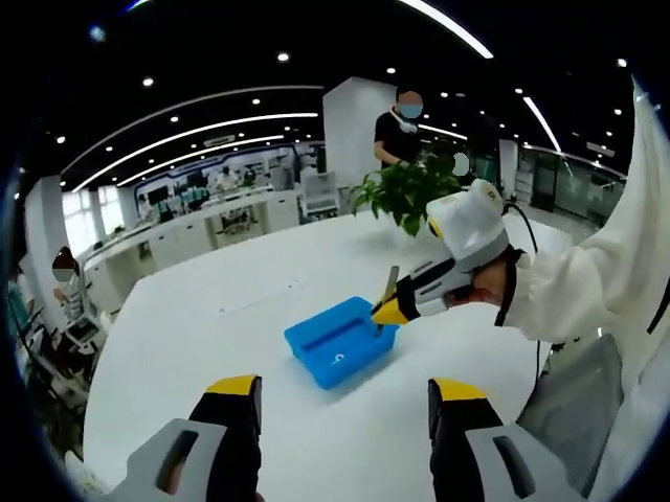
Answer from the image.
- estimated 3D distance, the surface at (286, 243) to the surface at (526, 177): 610 cm
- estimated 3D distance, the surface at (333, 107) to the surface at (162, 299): 368 cm
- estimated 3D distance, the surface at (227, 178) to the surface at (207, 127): 142 cm
